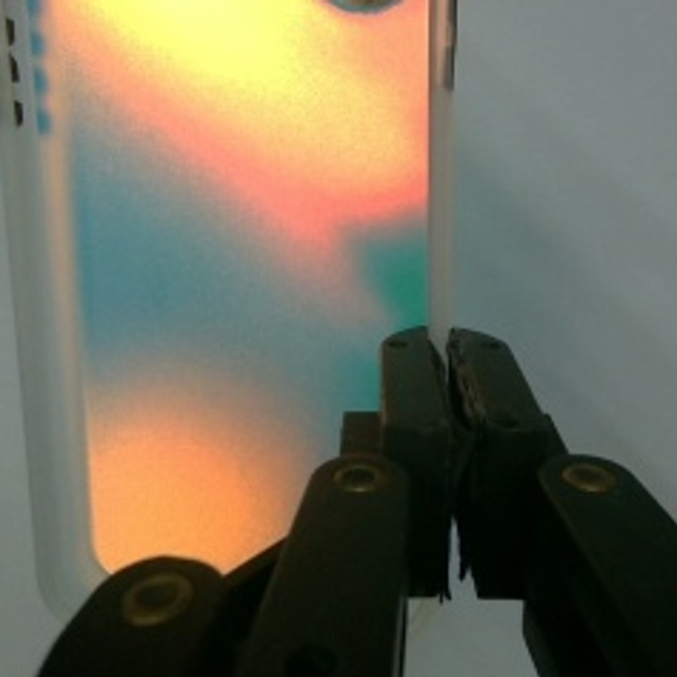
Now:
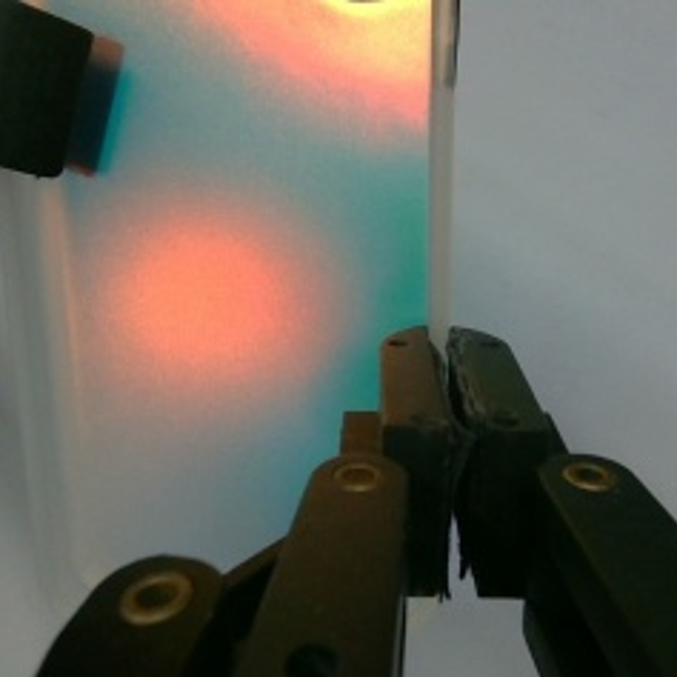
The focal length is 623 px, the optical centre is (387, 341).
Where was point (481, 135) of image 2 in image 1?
out of view
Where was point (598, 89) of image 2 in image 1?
out of view
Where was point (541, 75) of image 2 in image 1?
out of view
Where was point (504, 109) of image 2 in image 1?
out of view
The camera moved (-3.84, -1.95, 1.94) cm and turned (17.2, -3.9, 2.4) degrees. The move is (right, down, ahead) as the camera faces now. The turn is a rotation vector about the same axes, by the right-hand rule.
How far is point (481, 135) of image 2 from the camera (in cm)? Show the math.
In image 1: out of view, so can't triangulate
Depth by eye ≈ 24.8 cm
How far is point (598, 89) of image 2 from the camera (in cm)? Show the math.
In image 1: out of view, so can't triangulate
Depth by eye ≈ 25.8 cm
